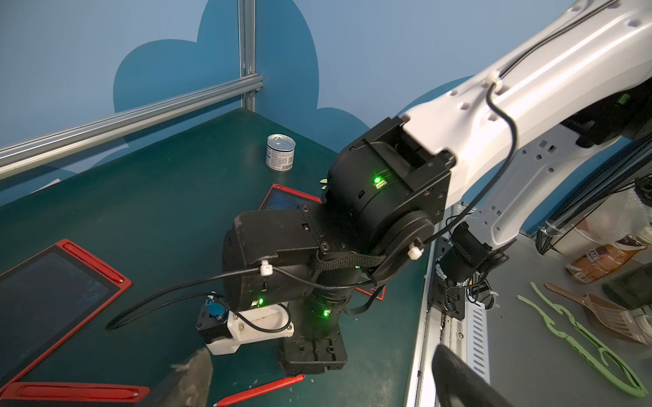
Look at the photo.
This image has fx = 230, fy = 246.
1. If I wanted my jaws lined up with the tablet located at x=59, y=287, how far would I slide sideways, in meters?
left 0.368
2. If I wanted my jaws lined up with the red stylus located at x=272, y=386, how far would I slide sideways, in meters?
left 0.065
3. In gripper-forward terms, how far away is the red stylus located at x=272, y=386 from the tips, in meters?
0.116
